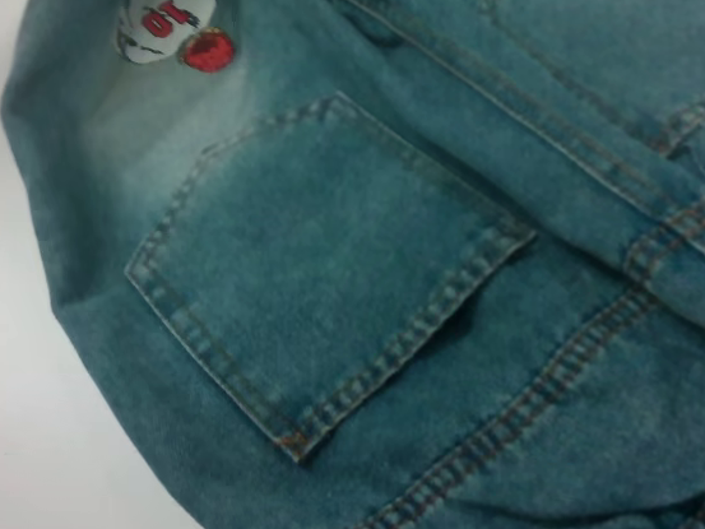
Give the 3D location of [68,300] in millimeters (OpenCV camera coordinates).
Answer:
(-115, 14, 312)

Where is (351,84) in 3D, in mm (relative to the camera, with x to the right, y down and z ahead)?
(-1, -78, 335)

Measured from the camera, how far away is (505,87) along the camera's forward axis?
11.76 inches

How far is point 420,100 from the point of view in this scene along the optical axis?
0.314 meters

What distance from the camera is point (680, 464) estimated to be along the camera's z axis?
9.05 inches

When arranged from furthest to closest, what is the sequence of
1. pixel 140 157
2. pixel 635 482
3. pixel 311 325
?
1. pixel 140 157
2. pixel 311 325
3. pixel 635 482

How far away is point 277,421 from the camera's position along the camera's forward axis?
0.870 ft

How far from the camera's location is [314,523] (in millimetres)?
247

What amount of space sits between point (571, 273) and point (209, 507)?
0.147 meters

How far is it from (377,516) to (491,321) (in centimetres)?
7.7

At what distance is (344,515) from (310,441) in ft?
0.088

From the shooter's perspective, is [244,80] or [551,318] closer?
[551,318]

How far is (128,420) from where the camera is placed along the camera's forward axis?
0.921ft

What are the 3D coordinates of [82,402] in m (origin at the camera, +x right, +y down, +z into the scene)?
(-0.102, 0.052, 0.292)

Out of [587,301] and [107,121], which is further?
[107,121]

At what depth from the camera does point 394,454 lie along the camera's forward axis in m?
0.251

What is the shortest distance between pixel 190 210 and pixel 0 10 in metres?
0.204

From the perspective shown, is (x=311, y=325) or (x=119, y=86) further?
(x=119, y=86)

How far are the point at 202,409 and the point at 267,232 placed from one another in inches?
2.94

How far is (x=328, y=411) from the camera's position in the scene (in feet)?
0.862

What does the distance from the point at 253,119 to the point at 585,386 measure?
7.21 inches

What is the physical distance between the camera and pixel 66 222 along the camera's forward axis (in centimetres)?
33.8

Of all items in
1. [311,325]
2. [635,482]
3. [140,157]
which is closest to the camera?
[635,482]
